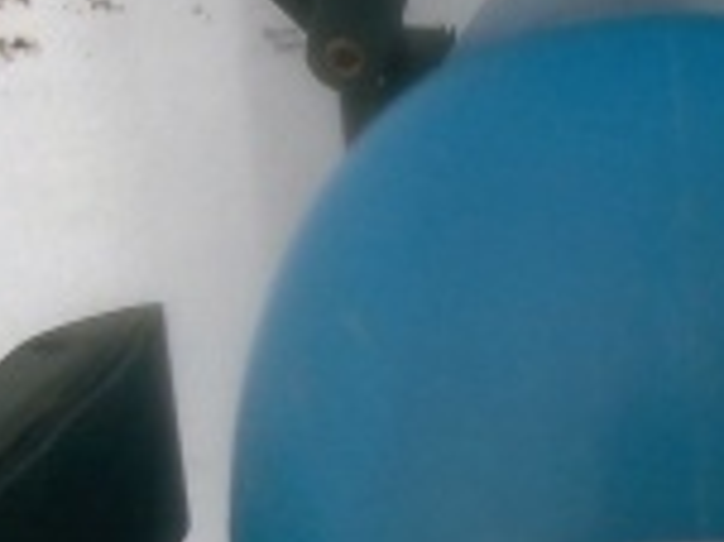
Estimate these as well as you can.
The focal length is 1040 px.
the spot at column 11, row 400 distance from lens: 9 cm
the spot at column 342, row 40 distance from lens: 13 cm
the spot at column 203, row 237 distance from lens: 26 cm
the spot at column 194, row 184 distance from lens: 26 cm
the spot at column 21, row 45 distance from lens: 26 cm
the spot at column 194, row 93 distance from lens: 26 cm
